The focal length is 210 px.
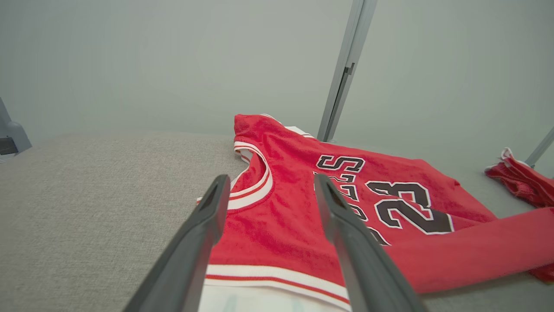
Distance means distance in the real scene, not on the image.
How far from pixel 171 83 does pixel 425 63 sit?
0.783 meters

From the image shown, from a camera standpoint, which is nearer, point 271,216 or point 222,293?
point 222,293

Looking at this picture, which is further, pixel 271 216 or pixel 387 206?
pixel 387 206

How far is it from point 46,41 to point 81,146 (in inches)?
15.94

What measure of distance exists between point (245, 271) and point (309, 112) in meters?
0.591

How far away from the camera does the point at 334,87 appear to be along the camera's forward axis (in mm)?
674

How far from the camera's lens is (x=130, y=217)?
20.7cm

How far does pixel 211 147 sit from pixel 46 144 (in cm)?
25.9

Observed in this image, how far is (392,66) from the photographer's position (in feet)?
2.182

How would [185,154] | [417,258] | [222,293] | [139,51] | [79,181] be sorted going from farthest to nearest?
[139,51] → [185,154] → [79,181] → [417,258] → [222,293]

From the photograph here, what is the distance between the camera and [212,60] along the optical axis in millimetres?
574

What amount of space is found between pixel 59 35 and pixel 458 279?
33.45 inches

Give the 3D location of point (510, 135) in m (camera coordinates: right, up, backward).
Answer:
(1.003, 0.079, -0.865)

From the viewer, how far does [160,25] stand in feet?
1.678

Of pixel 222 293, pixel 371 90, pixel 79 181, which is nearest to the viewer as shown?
pixel 222 293

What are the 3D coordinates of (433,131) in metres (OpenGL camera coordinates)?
(0.604, 0.086, -0.812)

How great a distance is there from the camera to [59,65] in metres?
0.512

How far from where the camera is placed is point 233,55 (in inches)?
22.67

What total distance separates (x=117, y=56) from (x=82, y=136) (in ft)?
0.957

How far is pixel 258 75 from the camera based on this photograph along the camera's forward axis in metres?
0.614

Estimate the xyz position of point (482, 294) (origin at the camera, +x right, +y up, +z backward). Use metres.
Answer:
(0.195, -0.134, -0.190)

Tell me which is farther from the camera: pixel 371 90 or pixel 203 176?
pixel 371 90

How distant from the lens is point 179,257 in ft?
0.204
